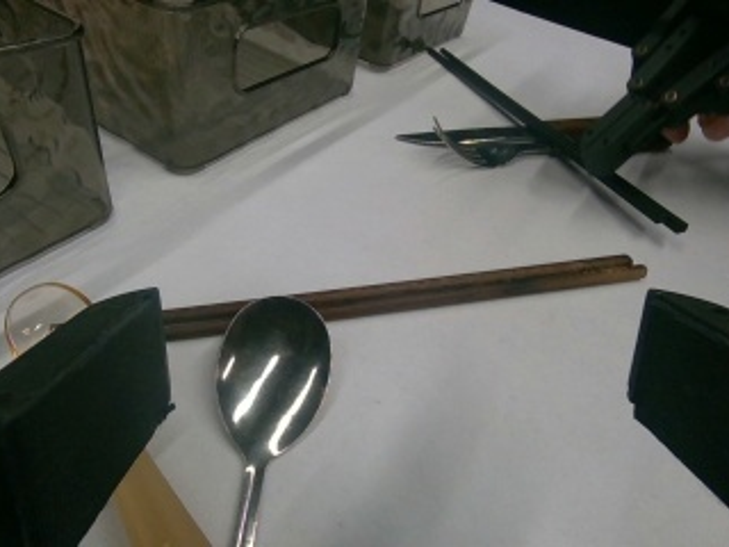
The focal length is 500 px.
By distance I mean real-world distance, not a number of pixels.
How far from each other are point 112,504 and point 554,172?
0.282 meters

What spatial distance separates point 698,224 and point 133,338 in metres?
0.320

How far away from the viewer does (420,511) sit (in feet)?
0.484

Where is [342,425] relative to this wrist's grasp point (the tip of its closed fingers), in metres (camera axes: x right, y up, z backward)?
(-0.014, -0.042, -0.048)

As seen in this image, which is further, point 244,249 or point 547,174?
point 547,174

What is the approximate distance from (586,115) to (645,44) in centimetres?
10.7

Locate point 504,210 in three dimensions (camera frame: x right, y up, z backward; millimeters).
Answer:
(75, 33, -266)

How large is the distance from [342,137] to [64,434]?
24.9 cm

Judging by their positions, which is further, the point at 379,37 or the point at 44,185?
the point at 379,37

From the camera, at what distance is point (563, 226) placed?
0.873 ft

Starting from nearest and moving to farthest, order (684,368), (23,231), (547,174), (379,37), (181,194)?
(684,368) < (23,231) < (181,194) < (547,174) < (379,37)

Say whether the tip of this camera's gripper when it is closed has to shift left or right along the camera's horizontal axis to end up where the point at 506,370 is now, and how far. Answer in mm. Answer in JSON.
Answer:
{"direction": "right", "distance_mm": 48}

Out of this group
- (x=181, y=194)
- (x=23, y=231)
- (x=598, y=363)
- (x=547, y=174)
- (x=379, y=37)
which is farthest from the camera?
(x=379, y=37)

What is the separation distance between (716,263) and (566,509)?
18.7cm

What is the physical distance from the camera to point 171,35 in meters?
0.193

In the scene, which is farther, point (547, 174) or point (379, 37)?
point (379, 37)

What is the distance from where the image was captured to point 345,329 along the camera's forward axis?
0.190 metres

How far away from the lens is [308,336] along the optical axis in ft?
0.537

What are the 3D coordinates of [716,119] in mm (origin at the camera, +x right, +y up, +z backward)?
(183, 80, -260)

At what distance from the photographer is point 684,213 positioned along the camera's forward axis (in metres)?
0.300

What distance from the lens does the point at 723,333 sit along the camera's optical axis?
0.229ft

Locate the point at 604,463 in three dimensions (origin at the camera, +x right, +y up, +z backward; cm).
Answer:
(8.2, -6.5, -17.1)

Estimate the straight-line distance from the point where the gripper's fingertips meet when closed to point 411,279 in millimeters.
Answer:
102

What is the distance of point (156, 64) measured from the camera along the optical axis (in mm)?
203

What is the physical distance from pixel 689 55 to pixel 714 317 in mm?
247

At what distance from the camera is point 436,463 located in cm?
15.9

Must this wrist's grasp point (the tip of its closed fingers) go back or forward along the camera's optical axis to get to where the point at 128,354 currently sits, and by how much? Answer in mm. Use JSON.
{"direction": "back", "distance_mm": 40}
